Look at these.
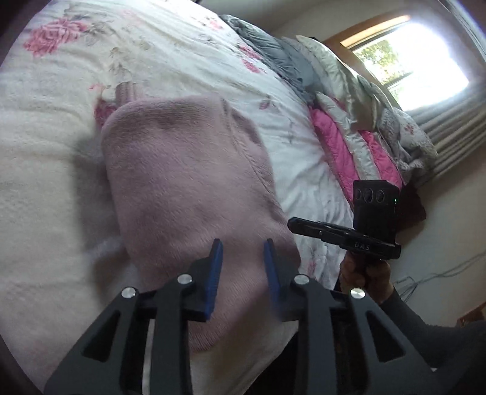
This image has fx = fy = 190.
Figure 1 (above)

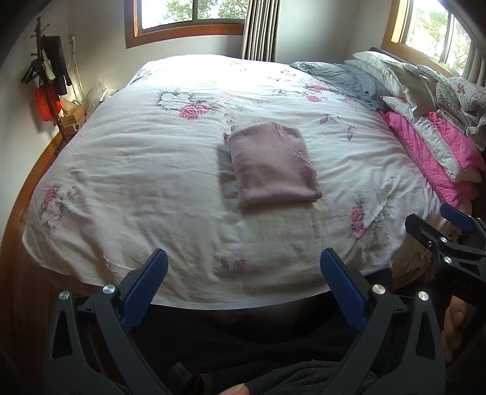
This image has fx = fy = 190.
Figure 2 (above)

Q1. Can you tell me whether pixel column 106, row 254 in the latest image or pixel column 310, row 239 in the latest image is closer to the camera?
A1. pixel column 106, row 254 in the latest image

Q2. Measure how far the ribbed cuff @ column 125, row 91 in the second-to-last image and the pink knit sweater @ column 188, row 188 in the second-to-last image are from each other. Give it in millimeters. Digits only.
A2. 139

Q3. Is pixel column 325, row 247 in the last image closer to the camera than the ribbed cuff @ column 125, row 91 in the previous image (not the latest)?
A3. nope

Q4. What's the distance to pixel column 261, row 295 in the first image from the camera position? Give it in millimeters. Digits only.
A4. 165

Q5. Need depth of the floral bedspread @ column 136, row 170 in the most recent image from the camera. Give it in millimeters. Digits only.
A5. 417

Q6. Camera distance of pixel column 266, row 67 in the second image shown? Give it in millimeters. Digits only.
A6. 1125

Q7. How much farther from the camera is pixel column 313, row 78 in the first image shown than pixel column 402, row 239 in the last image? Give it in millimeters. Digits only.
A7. 428

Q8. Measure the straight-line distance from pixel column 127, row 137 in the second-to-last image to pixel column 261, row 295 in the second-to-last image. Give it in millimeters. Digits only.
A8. 180

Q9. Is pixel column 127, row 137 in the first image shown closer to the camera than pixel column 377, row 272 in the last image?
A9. yep

